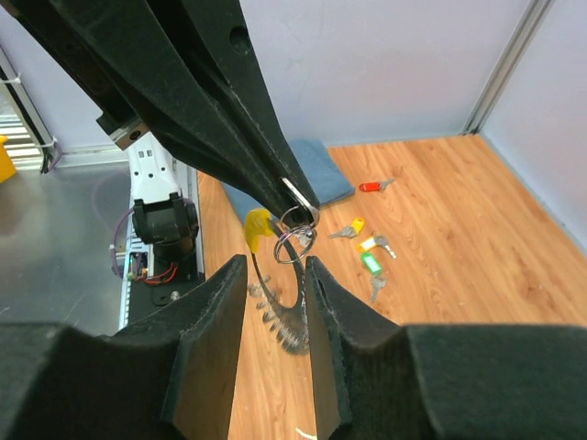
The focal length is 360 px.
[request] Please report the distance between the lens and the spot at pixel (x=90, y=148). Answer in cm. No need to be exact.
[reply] About 76 centimetres.
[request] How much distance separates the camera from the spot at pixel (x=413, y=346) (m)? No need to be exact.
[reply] The spot at pixel (x=413, y=346) sits about 0.03 metres away.
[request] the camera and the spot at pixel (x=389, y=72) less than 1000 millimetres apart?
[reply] Yes.
